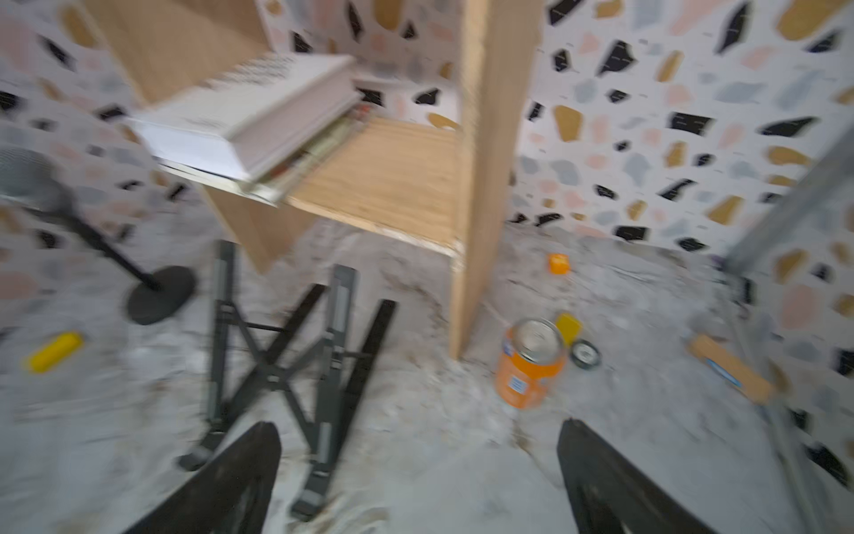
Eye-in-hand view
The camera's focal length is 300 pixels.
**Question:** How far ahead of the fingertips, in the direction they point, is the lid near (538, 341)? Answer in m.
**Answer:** roughly 0.191m

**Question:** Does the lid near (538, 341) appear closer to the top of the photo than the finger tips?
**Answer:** yes

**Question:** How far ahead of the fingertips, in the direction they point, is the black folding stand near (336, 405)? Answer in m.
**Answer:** roughly 0.169m

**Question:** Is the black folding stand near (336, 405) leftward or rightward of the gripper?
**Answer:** left

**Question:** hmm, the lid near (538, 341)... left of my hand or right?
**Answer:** right

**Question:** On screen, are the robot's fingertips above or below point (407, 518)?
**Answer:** above

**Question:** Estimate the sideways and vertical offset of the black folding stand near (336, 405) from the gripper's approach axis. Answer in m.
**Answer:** 0.096m left, 0.190m down

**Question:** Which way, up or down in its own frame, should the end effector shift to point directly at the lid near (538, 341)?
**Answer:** down

